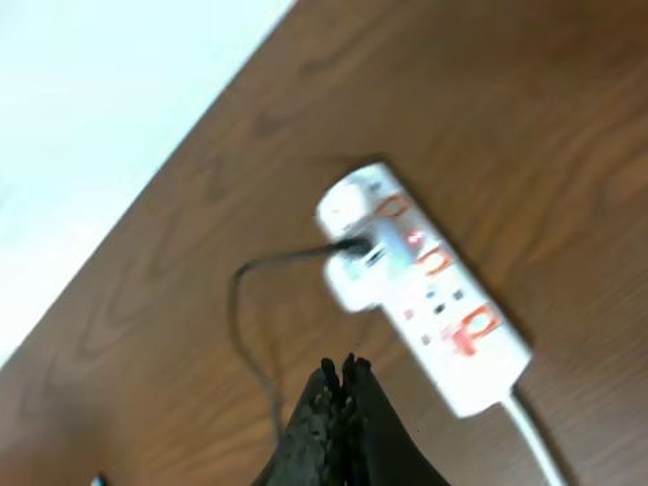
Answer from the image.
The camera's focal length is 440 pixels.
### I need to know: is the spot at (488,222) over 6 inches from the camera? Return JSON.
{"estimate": true}

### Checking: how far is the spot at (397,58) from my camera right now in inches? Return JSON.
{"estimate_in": 15.2}

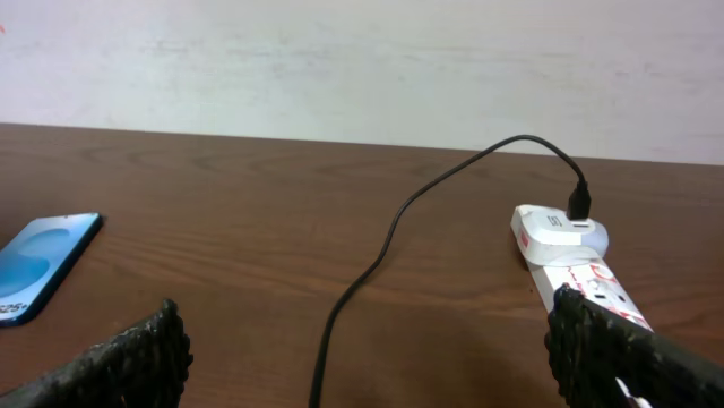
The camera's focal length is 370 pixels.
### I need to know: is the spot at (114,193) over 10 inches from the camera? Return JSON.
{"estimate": true}

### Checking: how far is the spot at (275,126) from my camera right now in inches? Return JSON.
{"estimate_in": 25.0}

